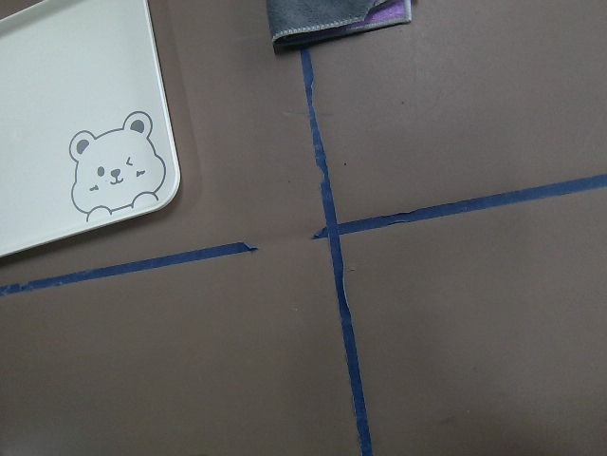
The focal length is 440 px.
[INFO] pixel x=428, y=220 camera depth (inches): 14.8
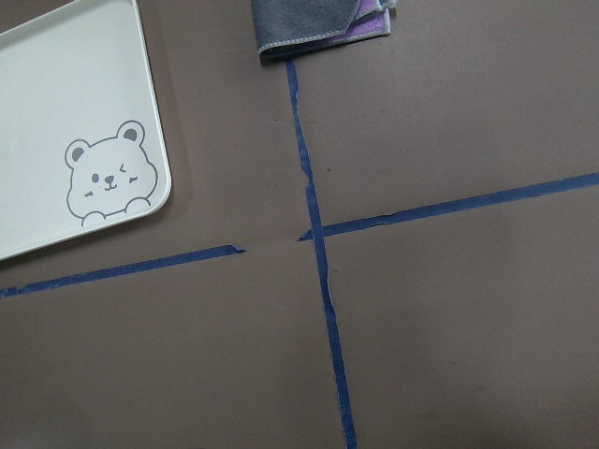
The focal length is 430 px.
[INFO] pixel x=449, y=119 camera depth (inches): 15.3
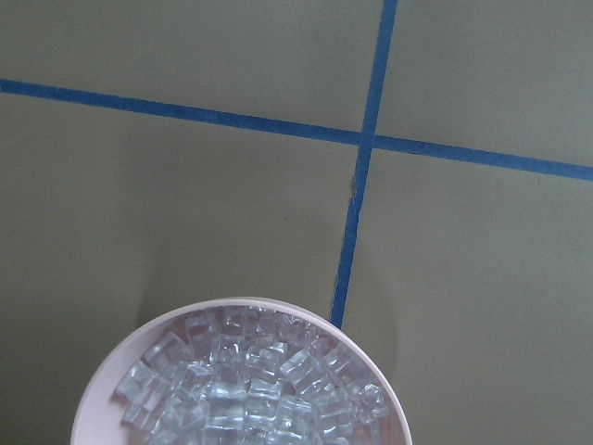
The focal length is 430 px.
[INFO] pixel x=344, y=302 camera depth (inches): 13.3
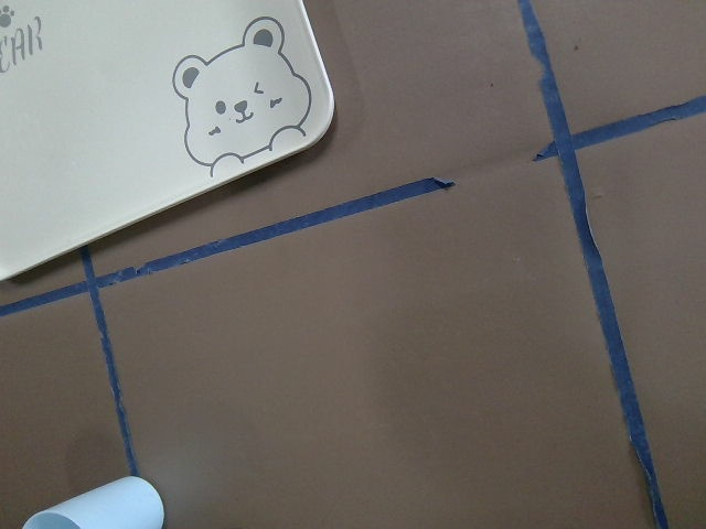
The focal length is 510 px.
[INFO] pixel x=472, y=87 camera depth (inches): 13.5
